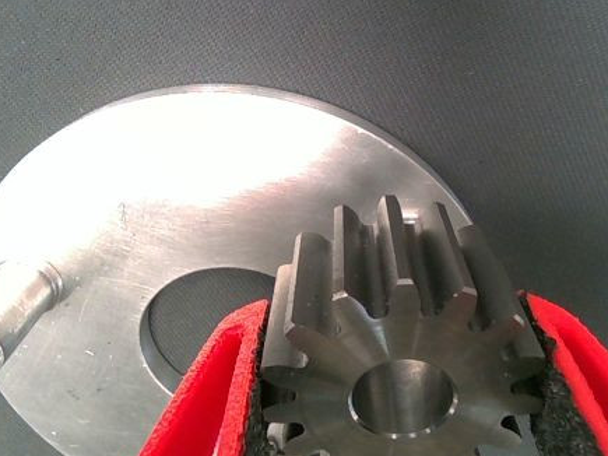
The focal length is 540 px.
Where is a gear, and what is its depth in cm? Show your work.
Location: (401, 343)
Opposite edges: (264, 350), (532, 334)
Apparent size = sqrt((532 - 264)^2 + (350 - 334)^2) = 268 px
True size: about 3.9 cm
Distance from the camera = focal length * true size / apparent size = 540 * 3.9 / 268 = 7.9 cm
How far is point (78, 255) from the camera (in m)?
0.128
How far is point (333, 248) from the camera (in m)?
0.085
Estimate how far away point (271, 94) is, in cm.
11.5
